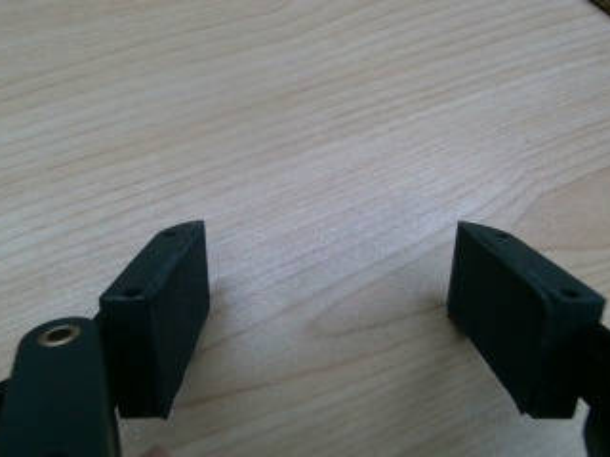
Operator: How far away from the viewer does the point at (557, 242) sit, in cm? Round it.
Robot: Around 12 cm
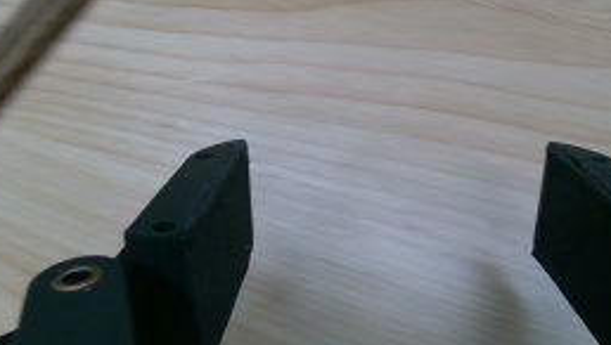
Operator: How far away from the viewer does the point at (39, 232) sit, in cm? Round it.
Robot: Around 13 cm
